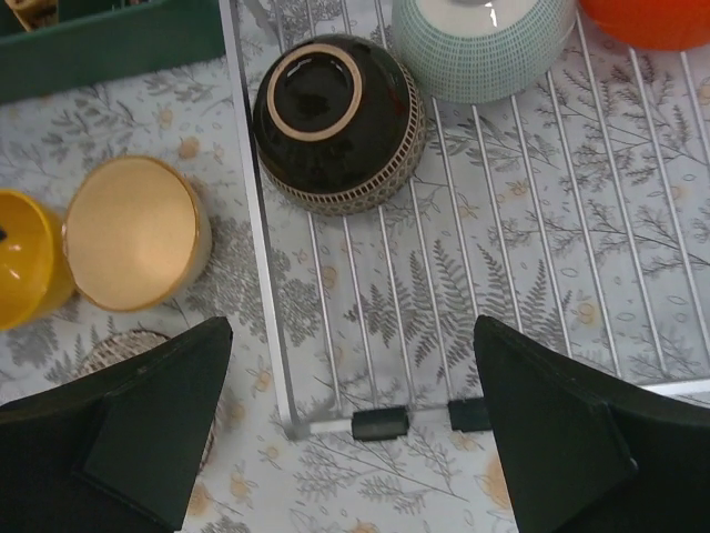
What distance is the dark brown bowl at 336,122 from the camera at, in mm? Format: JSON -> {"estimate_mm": 226}
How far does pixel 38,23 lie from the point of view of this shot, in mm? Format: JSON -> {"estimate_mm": 347}
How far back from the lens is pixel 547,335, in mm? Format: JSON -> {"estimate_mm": 294}
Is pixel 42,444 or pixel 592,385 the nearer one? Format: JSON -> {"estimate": "pixel 42,444"}
